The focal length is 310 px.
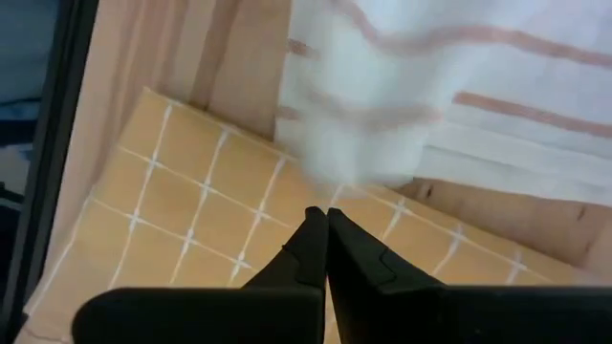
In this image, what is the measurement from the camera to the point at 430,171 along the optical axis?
16.4 cm

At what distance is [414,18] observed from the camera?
151mm

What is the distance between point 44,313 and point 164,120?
145mm

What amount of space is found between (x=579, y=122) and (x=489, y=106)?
1.79 inches

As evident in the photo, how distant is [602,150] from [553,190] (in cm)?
3.0

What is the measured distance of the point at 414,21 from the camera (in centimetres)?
15.1

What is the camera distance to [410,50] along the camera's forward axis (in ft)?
0.50

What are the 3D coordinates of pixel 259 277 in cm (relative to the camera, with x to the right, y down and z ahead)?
(-0.9, 2.1, 6.3)

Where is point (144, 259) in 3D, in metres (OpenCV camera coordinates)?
(-0.088, 0.048, 0.172)

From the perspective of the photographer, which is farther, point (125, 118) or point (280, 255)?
point (125, 118)

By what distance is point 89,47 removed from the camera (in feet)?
0.56

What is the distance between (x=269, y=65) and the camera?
0.539 ft

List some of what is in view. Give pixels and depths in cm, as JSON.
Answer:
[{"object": "tan checked mat", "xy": [191, 220], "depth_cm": 16.6}]

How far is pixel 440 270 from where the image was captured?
162mm

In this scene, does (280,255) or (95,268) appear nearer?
(280,255)

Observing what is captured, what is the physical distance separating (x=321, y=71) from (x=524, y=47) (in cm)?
10.0

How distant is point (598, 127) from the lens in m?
0.15
